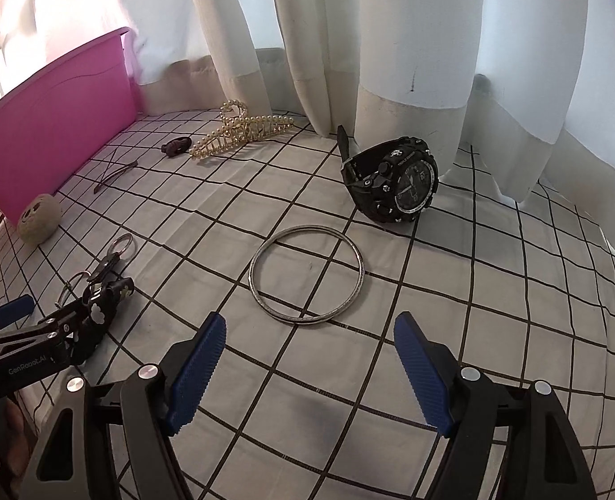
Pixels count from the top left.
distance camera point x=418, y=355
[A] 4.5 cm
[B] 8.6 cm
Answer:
[B]
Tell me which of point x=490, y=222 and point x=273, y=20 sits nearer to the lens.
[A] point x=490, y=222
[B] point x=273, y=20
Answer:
[A]
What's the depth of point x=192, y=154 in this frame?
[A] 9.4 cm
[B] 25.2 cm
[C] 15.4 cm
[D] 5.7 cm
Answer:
[B]
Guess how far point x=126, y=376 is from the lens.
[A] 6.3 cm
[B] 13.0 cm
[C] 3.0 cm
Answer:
[B]
